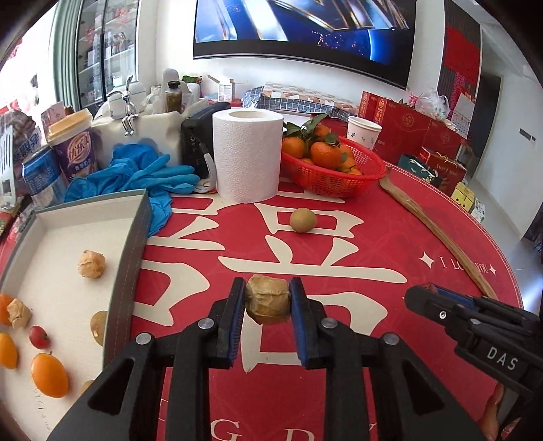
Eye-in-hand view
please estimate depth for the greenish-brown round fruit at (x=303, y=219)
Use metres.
About 0.200m.
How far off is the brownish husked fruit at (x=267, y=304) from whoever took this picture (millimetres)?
About 103mm.
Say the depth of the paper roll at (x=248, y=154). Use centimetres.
About 20.5cm.
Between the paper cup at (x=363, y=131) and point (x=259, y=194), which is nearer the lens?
Point (x=259, y=194).
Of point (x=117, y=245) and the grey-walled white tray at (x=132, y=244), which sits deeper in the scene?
Point (x=117, y=245).
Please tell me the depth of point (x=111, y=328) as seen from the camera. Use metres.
About 0.093m.
